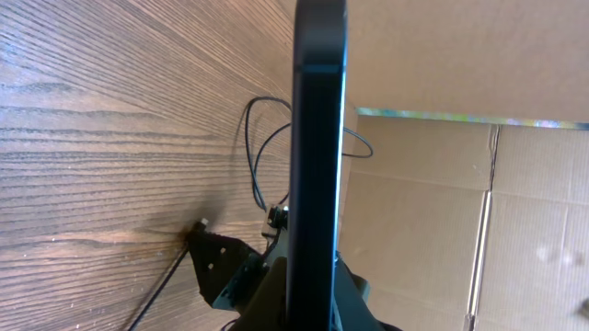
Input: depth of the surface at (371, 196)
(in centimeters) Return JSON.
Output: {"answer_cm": 107}
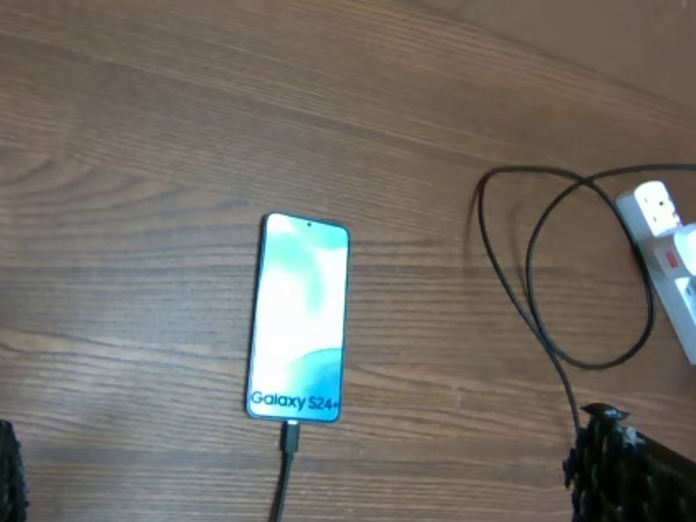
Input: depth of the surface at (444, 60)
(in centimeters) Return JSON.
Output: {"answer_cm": 57}
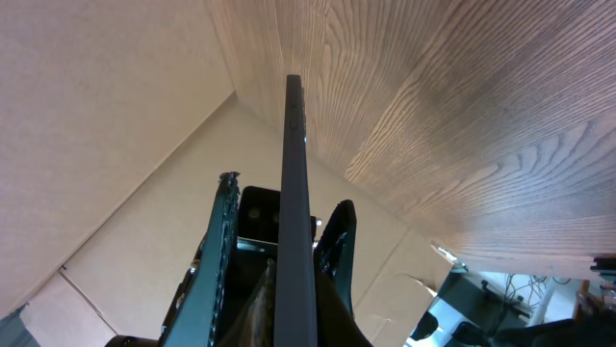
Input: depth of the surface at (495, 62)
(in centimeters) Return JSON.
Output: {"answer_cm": 30}
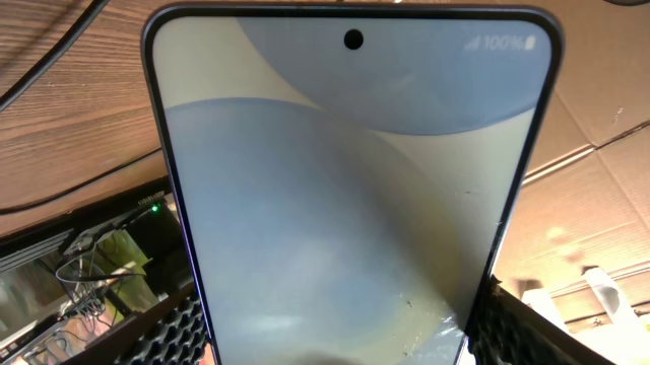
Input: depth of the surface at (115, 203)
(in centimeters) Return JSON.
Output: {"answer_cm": 42}
